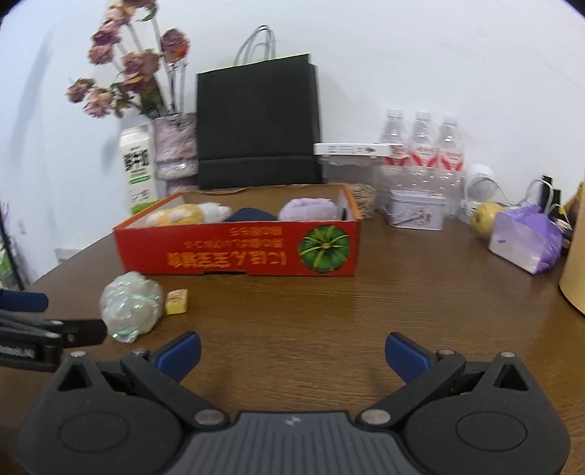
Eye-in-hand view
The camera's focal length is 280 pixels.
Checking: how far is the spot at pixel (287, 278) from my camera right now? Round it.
Roughly 34 cm from the viewpoint.
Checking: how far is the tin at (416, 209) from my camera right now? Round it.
Roughly 47 cm from the viewpoint.
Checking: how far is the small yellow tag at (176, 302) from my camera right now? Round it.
Roughly 27 cm from the viewpoint.
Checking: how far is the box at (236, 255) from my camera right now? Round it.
Roughly 33 cm from the viewpoint.
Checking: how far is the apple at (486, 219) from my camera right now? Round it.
Roughly 40 cm from the viewpoint.
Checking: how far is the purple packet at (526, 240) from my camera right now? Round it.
Roughly 31 cm from the viewpoint.
